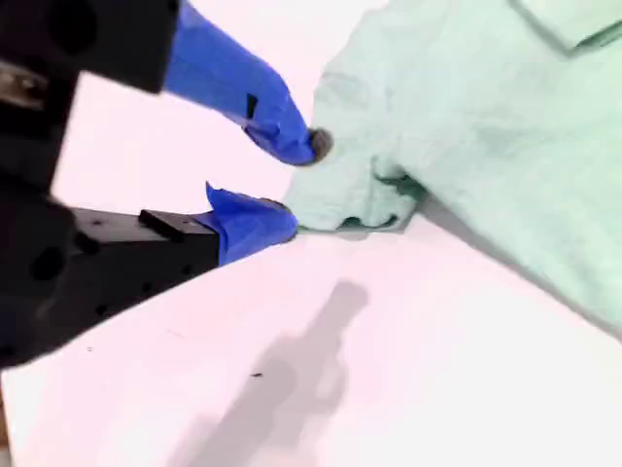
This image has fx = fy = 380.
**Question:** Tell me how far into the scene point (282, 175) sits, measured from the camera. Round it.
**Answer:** The depth is 9 in.

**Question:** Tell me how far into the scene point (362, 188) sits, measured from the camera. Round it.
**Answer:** The depth is 7 in.

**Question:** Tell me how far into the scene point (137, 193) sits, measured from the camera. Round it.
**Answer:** The depth is 12 in.

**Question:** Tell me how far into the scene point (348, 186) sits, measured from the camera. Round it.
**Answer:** The depth is 7 in.

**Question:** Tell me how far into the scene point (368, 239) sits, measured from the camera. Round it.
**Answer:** The depth is 7 in.

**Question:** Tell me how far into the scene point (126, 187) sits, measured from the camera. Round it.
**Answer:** The depth is 13 in.

